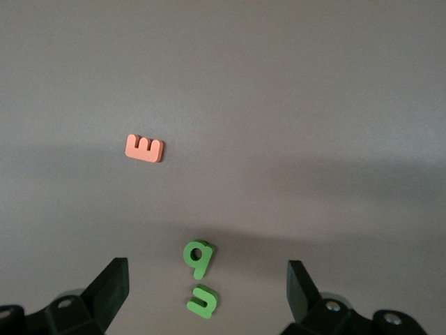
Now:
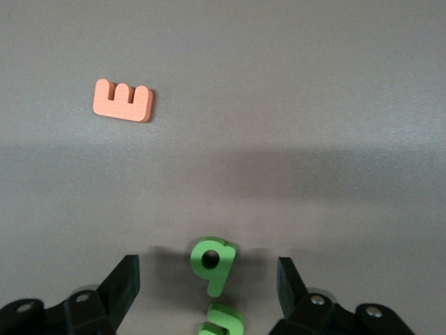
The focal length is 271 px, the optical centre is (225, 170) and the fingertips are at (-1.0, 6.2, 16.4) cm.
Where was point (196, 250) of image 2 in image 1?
[186, 248]
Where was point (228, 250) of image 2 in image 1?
[208, 249]
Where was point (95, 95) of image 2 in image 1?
[127, 144]
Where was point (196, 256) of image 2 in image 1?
[186, 251]
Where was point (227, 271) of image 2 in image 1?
[207, 262]
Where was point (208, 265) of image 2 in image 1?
[195, 258]
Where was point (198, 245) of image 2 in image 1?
[188, 244]
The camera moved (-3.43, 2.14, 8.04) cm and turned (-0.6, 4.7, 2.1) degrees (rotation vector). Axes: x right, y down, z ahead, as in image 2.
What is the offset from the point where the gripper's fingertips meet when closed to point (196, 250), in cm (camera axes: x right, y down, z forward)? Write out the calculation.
In image 1: (186, 248)
Lens distortion: small
With the camera's turn undone = (186, 248) rotated by (0.6, -4.7, -2.1) degrees = (166, 248)
Shift in x = 166 - 196 = -30 px
Pixels from centre = 166 - 225 = -59 px
Depth = (focal length * move right - pixels from centre * move ahead) / shift = (271 * (-3.43) - (-59) * 8.04) / (-30) = (-929.53 - (-474.36)) / (-30) = -455.17 / (-30) = 15.2 cm
Right of the camera = (x - centre x) * depth / focal length = (196 - 225) * 15.2 / 271 = -1.6 cm
Down from the camera = (y - centre y) * depth / focal length = (250 - 170) * 15.2 / 271 = 4.5 cm
Offset = (right, down, depth) - fingertips = (-1.6, 4.5, 15.2) - (-1.0, 6.2, 16.4) = (-0.6, -1.7, -1.2) cm
Is that point where the fingertips would close? no
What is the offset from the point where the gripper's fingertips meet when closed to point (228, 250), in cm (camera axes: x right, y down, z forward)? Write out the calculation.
In image 1: (208, 249)
Lens distortion: small
With the camera's turn undone = (208, 249) rotated by (0.6, -4.7, -2.1) degrees = (188, 248)
Shift in x = 188 - 228 = -40 px
Pixels from centre = 188 - 225 = -37 px
Depth = (focal length * move right - pixels from centre * move ahead) / shift = (271 * (-3.43) - (-37) * 8.04) / (-40) = (-929.53 - (-297.48)) / (-40) = -632.05 / (-40) = 15.8 cm
Right of the camera = (x - centre x) * depth / focal length = (228 - 225) * 15.8 / 271 = 0.2 cm
Down from the camera = (y - centre y) * depth / focal length = (250 - 170) * 15.8 / 271 = 4.7 cm
Offset = (right, down, depth) - fingertips = (0.2, 4.7, 15.8) - (-1.0, 6.2, 16.4) = (1.2, -1.5, -0.6) cm
Is that point where the fingertips would close? maybe
